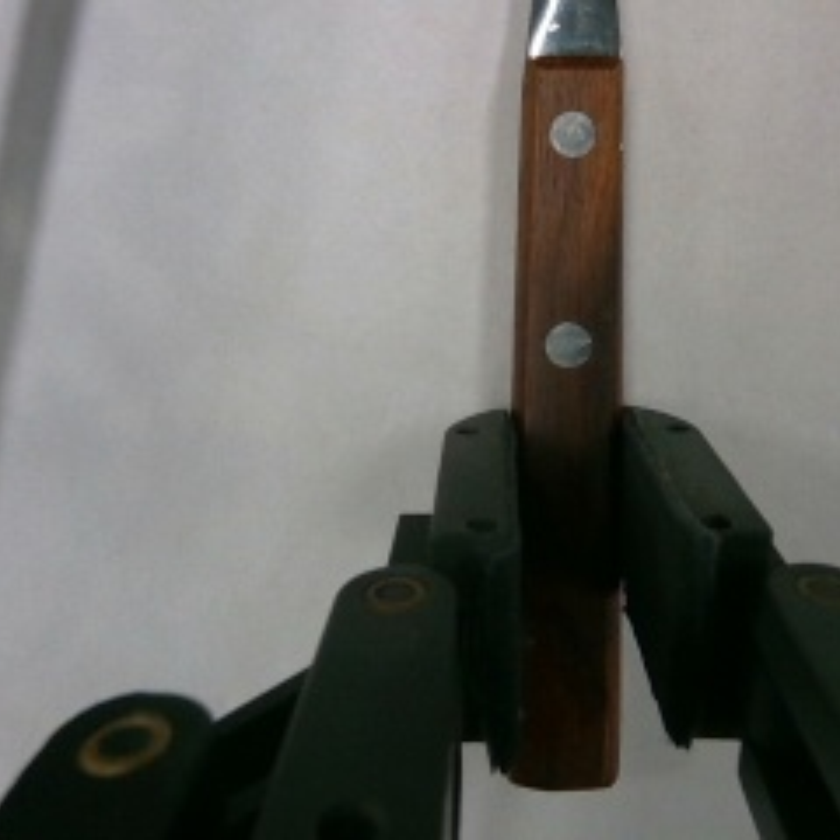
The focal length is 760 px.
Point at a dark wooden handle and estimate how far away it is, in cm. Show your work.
Pixel: (568, 285)
Endpoints: (565, 789), (570, 61)
Span in the image = sqrt((570 - 565)^2 + (789 - 61)^2) = 728 px
True span ≈ 8.6 cm
Depth = focal length * true span / span in the image = 760 * 8.6 / 728 = 9.0 cm
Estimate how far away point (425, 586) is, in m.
0.065
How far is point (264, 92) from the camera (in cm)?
10.6
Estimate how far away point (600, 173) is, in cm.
8.8
